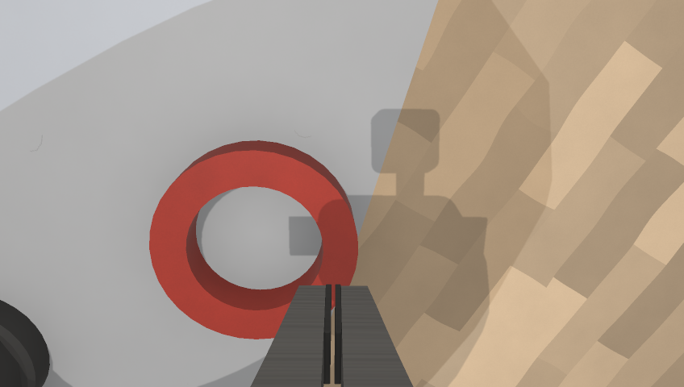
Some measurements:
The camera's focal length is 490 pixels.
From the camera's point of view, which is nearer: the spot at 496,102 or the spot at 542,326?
the spot at 496,102
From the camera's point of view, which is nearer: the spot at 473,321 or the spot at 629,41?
the spot at 629,41
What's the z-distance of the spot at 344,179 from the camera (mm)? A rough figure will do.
286 millimetres
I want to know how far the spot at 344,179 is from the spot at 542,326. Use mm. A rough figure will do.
170 millimetres
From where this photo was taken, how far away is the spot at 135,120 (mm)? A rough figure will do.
269 millimetres
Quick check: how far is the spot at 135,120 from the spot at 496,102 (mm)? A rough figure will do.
203 millimetres
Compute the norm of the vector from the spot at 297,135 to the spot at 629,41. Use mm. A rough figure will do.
193 millimetres
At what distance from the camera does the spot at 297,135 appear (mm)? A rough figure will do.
277 millimetres
